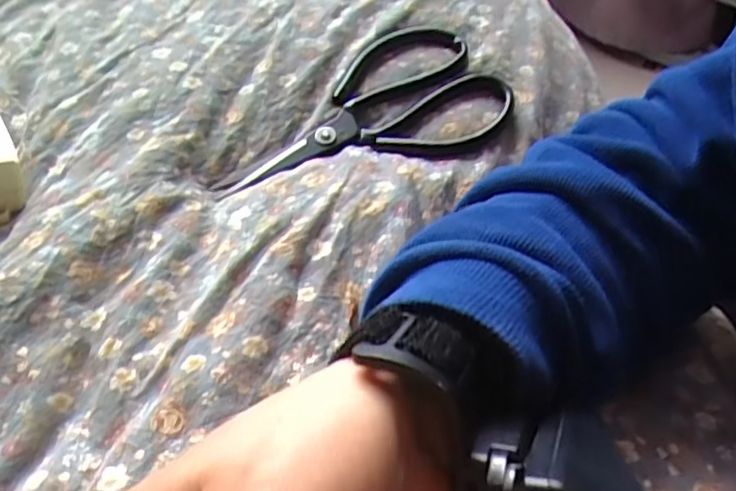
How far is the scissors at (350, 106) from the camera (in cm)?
34.4
